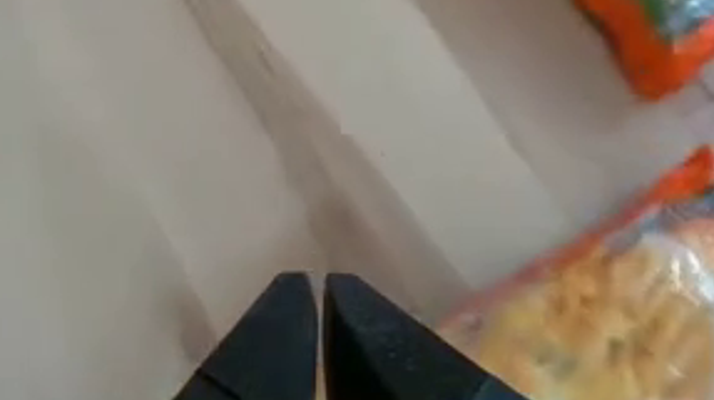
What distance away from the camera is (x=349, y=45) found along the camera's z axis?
21.2 centimetres

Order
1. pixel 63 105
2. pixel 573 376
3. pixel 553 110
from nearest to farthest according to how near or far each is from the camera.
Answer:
1. pixel 573 376
2. pixel 63 105
3. pixel 553 110

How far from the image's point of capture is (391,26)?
0.711 feet

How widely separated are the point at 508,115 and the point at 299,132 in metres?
0.05

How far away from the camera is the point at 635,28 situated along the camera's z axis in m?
0.21

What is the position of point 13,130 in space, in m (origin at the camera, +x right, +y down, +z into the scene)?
(-0.084, -0.017, 0.190)

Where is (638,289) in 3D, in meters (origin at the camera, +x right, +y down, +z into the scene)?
(0.054, 0.018, 0.168)

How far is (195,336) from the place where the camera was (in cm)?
18.0

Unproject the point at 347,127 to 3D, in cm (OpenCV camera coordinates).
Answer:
(-0.3, -1.8, 20.4)

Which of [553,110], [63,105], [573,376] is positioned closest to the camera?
[573,376]

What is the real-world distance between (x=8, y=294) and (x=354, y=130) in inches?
3.59

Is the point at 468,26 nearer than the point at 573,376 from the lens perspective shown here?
No

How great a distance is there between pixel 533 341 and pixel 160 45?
0.378ft

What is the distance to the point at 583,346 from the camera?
0.16m

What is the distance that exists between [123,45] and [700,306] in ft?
0.47

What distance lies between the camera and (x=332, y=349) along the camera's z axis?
92 mm

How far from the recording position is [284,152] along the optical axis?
19.9 centimetres

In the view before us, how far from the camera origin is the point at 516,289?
0.17m

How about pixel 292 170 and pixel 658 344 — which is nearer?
pixel 658 344

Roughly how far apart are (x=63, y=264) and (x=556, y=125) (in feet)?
0.41

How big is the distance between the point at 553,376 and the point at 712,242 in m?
0.05

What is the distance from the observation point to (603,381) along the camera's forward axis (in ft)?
0.51

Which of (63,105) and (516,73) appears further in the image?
(516,73)
